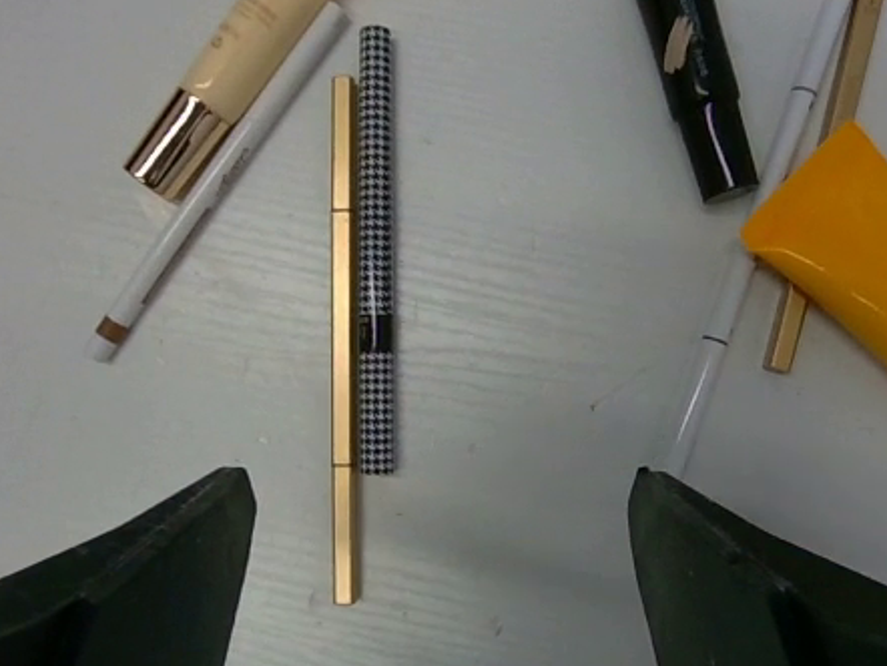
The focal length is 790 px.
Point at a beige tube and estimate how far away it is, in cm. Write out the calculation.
Position in the image: (275, 9)
Edge pixels: (230, 10), (288, 52)
Size in the image = √((288 − 230)² + (52 − 10)²) = 72 px
Actual size ≈ 1.9 cm
Depth = focal length × actual size ÷ size in the image = 790 × 1.9 ÷ 72 = 20.8 cm
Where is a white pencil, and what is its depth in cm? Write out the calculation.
Position in the image: (316, 43)
Edge pixels: (91, 358), (340, 6)
Size in the image = √((340 − 91)² + (358 − 6)²) = 431 px
Actual size ≈ 12.7 cm
Depth = focal length × actual size ÷ size in the image = 790 × 12.7 ÷ 431 = 23.3 cm
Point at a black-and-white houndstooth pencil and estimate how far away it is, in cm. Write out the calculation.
Position in the image: (378, 408)
Edge pixels: (375, 27), (378, 474)
Size in the image = √((378 − 375)² + (474 − 27)²) = 447 px
Actual size ≈ 12.8 cm
Depth = focal length × actual size ÷ size in the image = 790 × 12.8 ÷ 447 = 22.6 cm
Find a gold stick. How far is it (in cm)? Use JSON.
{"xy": [789, 329], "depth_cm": 21.2}
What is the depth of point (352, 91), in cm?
22.9
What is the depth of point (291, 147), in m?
0.23
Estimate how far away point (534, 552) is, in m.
0.22
